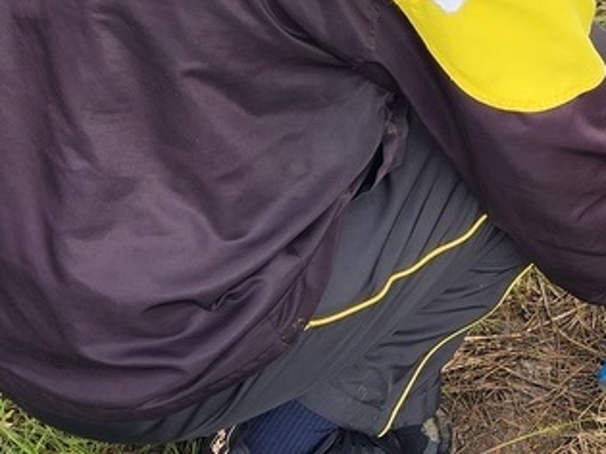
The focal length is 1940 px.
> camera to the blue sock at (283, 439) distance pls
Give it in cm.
Close to 167.5 cm.
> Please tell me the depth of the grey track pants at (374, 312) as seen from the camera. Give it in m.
1.562 m.
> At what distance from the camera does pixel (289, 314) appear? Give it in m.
I'd estimate 1.465 m.
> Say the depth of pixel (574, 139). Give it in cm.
145.7 cm, roughly.
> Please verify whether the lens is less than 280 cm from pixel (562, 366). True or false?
true
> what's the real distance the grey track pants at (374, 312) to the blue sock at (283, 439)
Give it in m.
Around 0.191 m.
